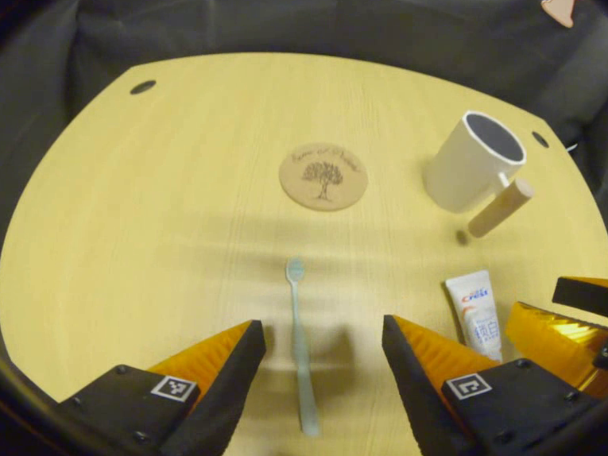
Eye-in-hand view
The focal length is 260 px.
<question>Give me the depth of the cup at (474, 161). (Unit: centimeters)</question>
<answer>19.1cm</answer>
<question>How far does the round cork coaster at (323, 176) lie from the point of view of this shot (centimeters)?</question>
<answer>26.5cm</answer>
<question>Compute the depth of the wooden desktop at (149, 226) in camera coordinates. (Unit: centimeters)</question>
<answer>22.8cm</answer>
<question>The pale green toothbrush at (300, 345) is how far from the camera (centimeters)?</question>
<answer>18.5cm</answer>
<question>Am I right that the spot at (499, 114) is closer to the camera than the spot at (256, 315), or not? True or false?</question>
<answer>false</answer>
